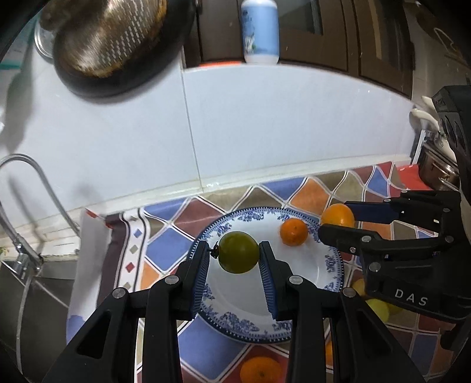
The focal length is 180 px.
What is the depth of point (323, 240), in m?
0.128
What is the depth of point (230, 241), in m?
0.106
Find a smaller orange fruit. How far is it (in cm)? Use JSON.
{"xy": [293, 230], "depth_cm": 24.2}
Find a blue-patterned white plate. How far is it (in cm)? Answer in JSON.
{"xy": [234, 303], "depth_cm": 19.4}
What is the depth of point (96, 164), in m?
0.248
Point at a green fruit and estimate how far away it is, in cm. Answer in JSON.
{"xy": [238, 257], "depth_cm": 10.1}
